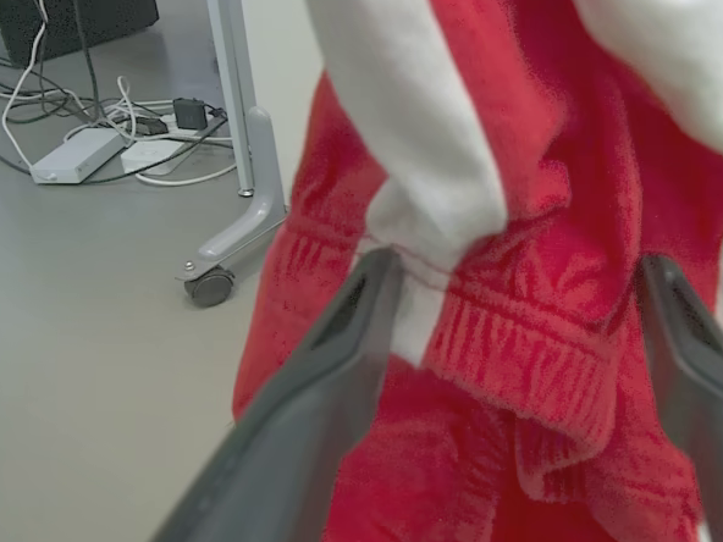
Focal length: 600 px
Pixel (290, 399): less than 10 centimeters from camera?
Yes.
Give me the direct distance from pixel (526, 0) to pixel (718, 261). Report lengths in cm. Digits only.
5.6
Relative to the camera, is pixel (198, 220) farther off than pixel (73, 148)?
No.
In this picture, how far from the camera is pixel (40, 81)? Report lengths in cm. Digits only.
172.4
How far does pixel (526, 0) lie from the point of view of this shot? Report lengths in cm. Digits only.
8.1
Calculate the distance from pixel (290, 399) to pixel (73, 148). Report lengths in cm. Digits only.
142.0
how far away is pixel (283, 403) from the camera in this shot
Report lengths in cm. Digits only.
8.1
